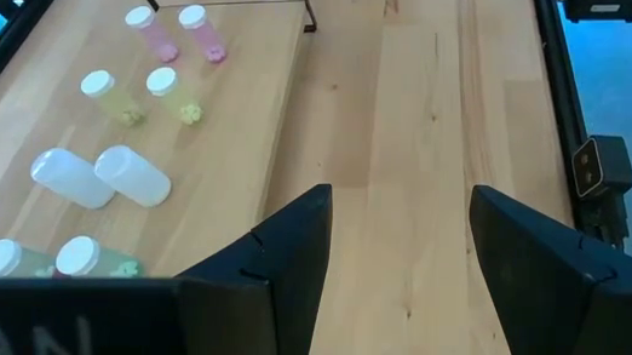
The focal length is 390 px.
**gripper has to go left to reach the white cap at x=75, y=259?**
Yes.

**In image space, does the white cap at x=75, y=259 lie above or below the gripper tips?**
Below.

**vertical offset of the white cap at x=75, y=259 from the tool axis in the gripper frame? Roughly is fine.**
Down by 0.12m.

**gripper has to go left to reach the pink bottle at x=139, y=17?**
Yes.

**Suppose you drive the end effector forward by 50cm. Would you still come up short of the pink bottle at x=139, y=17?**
No.

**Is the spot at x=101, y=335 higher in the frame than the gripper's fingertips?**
No.

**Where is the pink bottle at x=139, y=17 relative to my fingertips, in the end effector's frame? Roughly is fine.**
Left by 0.24m, up by 0.04m and forward by 0.32m.

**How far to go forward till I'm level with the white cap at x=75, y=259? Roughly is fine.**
0.13m.

